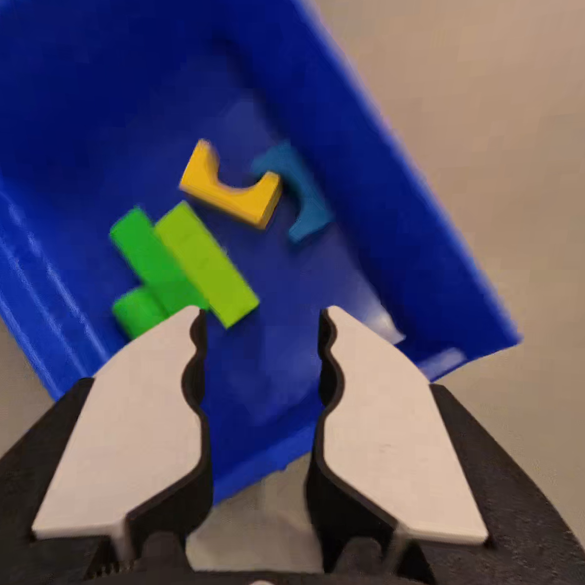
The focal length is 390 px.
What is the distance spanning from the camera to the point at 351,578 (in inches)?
1.92

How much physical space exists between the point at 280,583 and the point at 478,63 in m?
0.342

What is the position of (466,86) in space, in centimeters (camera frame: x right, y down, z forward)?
(11.8, -13.8, 29.9)

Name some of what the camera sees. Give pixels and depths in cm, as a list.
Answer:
- yellow arch block [230, 193]: 26.2 cm
- blue arch block [304, 198]: 26.2 cm
- blue plastic bin [84, 83]: 26.4 cm

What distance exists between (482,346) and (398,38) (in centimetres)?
22.5

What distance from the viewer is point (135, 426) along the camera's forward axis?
0.075m

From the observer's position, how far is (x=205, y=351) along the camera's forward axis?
0.117m

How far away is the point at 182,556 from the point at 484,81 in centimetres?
33.9

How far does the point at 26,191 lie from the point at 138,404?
26.9cm

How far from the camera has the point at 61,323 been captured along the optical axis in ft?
0.730

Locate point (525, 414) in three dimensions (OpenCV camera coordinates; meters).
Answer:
(0.166, 0.092, 0.284)

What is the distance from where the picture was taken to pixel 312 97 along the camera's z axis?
23.6 cm

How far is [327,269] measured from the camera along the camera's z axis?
291mm

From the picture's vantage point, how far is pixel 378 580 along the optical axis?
4.9cm

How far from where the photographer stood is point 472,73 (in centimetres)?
29.9
